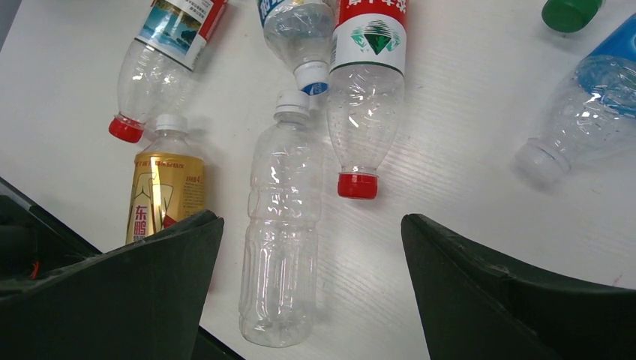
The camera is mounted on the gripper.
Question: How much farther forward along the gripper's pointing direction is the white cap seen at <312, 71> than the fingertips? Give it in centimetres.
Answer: 16.7

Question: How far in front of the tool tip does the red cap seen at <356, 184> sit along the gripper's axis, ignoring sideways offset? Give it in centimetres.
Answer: 8.0

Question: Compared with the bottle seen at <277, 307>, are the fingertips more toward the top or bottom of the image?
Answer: top

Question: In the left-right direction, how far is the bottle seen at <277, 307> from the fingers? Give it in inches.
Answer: 1.1 to the left

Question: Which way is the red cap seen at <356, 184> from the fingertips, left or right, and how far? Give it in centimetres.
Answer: 3.5 to the right

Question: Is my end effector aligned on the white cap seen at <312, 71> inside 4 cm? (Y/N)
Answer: Y

